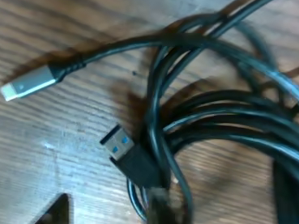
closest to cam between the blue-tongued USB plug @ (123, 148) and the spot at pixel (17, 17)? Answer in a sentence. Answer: The spot at pixel (17, 17) is the nearer one.
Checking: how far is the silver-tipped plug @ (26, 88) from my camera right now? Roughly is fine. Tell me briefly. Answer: About 12 centimetres from the camera.
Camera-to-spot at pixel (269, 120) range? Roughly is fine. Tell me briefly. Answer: 14 centimetres or so.
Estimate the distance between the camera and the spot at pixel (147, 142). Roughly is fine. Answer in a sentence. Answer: The depth is 14 centimetres.
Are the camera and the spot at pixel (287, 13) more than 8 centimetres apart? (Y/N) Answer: Y
